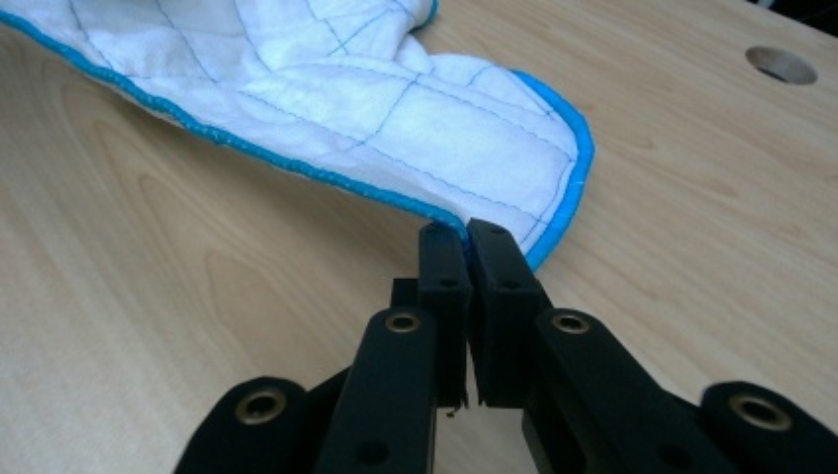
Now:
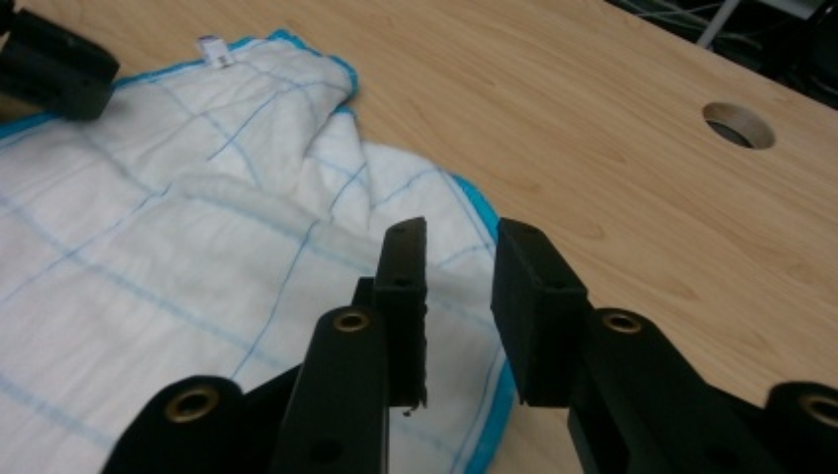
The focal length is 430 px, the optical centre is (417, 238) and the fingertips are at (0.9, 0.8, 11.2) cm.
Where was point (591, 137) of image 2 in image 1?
[640, 71]
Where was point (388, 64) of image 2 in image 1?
[453, 6]
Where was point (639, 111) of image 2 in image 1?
[685, 52]
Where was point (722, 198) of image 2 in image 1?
[763, 122]
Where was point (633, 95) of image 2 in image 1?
[679, 39]
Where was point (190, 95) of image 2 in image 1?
[318, 3]
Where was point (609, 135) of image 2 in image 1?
[657, 70]
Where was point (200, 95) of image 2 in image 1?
[325, 4]
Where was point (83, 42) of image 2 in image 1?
out of view
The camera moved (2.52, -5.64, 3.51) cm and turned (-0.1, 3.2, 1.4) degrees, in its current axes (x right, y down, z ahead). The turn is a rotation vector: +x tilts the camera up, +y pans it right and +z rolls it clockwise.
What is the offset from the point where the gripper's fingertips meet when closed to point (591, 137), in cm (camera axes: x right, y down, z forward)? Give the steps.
Same point in image 1: (640, 71)
Lens distortion: small
With the camera's turn undone = (640, 71) rotated by (0.1, -3.2, -1.4) degrees = (606, 70)
Shift in y = 70 − 137 = -67 px
Pixels from centre = 70 − 238 = -168 px
Depth = (focal length × move down − pixels from centre × move ahead) / shift = (430 × (-5.64) − (-168) × 3.51) / (-67) = (-2425.2 − (-589.68)) / (-67) = -1835.52 / (-67) = 27.4 cm
Right of the camera = (x − centre x) × depth / focal length = (591 − 417) × 27.4 / 430 = 11.1 cm
Down from the camera = (y − centre y) × depth / focal length = (137 − 238) × 27.4 / 430 = -6.4 cm
From the fingertips = (right, down, depth) − fingertips = (11.1, -6.4, 27.4) − (0.9, 0.8, 11.2) = (10.2, -7.2, 16.2) cm
If I closed now, would that point be between the fingertips? no
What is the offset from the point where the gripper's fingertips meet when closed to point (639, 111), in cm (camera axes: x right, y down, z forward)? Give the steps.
Same point in image 1: (685, 52)
Lens distortion: small
With the camera's turn undone = (685, 52) rotated by (0.1, -3.2, -1.4) degrees = (649, 51)
Shift in y = 51 − 111 = -60 px
Pixels from centre = 51 − 238 = -187 px
Depth = (focal length × move down − pixels from centre × move ahead) / shift = (430 × (-5.64) − (-187) × 3.51) / (-60) = (-2425.2 − (-656.37)) / (-60) = -1768.83 / (-60) = 29.5 cm
Right of the camera ≈ 15.4 cm
Down from the camera ≈ -8.8 cm
From the fingertips = (right, down, depth) − fingertips = (15.4, -8.8, 29.5) − (0.9, 0.8, 11.2) = (14.5, -9.6, 18.3) cm
If I closed now, would that point be between the fingertips? no
